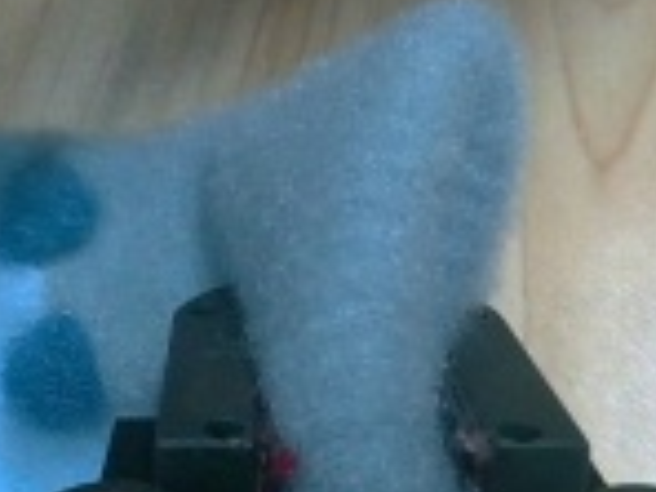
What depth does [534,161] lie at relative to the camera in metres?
0.156

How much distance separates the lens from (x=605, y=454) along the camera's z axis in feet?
0.434

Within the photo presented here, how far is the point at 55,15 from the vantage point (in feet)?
0.599

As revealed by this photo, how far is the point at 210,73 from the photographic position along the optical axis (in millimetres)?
172

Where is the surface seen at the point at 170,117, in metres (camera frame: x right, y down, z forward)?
(-0.028, -0.022, 0.168)

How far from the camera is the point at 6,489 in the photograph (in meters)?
0.094

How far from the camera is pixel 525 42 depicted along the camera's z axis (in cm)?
16.7

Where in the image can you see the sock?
(365, 223)

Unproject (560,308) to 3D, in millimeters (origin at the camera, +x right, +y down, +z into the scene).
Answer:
(33, 9, 143)

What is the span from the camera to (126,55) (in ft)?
0.576

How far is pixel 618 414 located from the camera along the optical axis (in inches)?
5.31
